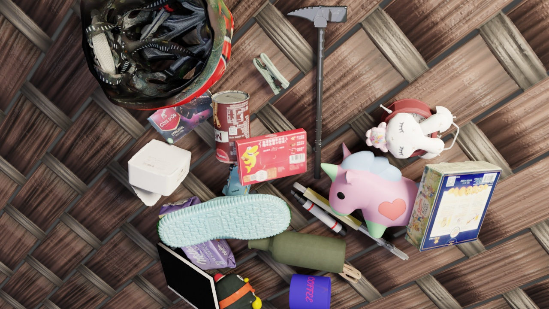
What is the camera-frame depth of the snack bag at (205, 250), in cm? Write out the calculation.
Opposite edges: (176, 201), (220, 268)
True size across the line of sight ≈ 18.3 cm
Size in the image = √((220 - 176)² + (268 - 201)²) = 80 px
Focal length ≈ 390 px
Distance = focal length × true size / size in the image = 390 × 18.3 / 80 = 89.2 cm
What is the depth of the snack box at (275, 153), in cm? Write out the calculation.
Opposite edges: (237, 163), (306, 149)
True size across the line of sight ≈ 13.3 cm
Size in the image = √((306 - 237)² + (163 - 149)²) = 70 px
Distance = focal length × true size / size in the image = 390 × 13.3 / 70 = 74.1 cm
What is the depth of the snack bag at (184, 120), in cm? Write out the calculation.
Opposite edges: (157, 132), (211, 93)
True size across the line of sight ≈ 13.1 cm
Size in the image = √((211 - 157)² + (132 - 93)²) = 67 px
Distance = focal length × true size / size in the image = 390 × 13.1 / 67 = 76.3 cm
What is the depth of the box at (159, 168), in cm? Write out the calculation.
Opposite edges: (138, 197), (189, 151)
True size across the line of sight ≈ 14.3 cm
Size in the image = √((189 - 138)² + (197 - 151)²) = 69 px
Distance = focal length × true size / size in the image = 390 × 14.3 / 69 = 80.8 cm
